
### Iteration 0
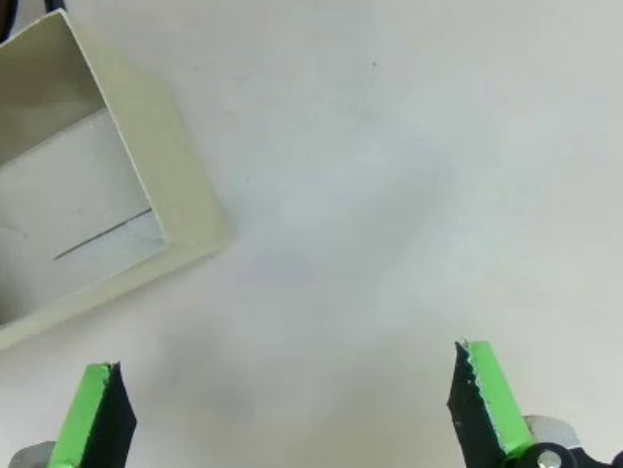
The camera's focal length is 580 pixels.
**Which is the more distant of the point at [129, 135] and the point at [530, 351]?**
the point at [530, 351]

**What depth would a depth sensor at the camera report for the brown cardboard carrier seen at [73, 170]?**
25.3cm

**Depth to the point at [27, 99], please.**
20.3cm


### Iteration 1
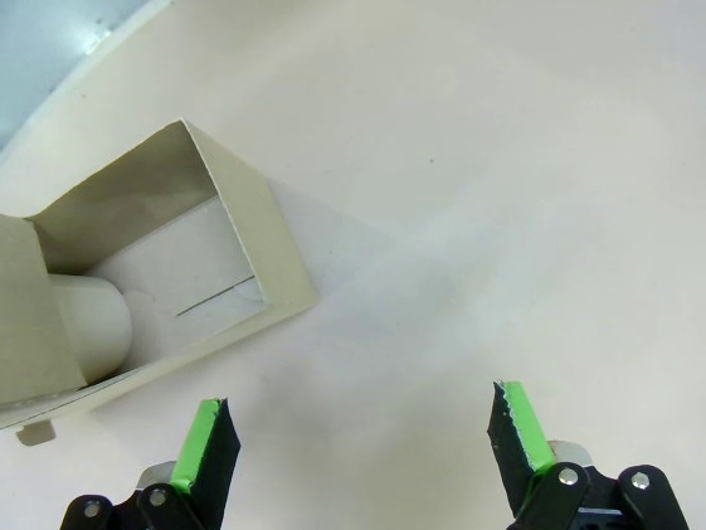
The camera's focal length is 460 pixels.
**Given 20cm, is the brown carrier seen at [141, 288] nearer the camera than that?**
no

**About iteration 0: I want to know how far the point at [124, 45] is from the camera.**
25.4cm


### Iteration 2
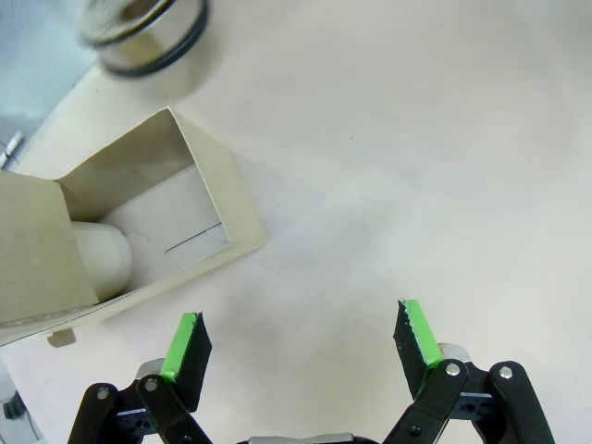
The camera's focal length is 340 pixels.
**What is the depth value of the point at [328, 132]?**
24.7cm

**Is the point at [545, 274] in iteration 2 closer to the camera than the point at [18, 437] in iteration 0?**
yes

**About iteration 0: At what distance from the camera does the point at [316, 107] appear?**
24.6cm

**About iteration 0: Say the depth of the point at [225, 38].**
25.0cm

